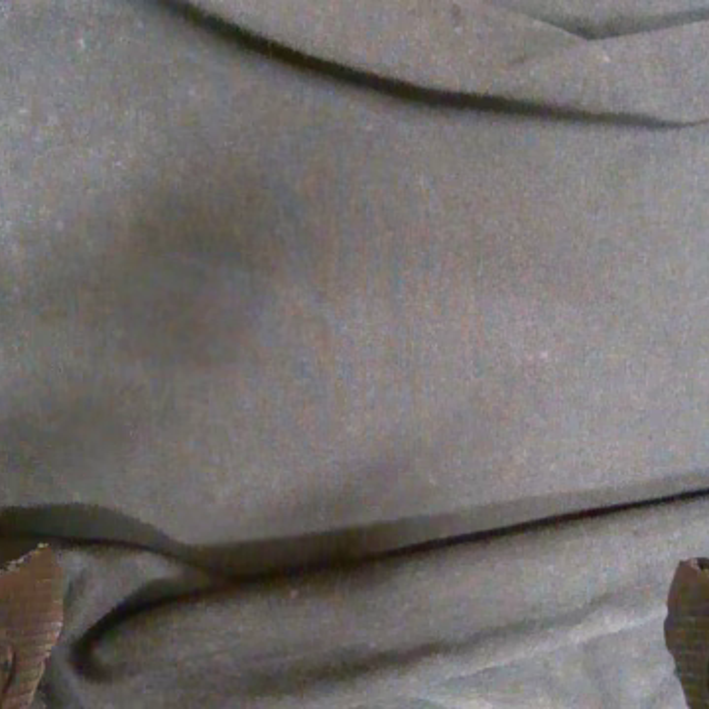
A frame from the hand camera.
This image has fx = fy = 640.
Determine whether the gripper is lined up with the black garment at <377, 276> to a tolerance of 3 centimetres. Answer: Yes.
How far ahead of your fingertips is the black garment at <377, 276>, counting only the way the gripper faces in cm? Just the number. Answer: 10.0
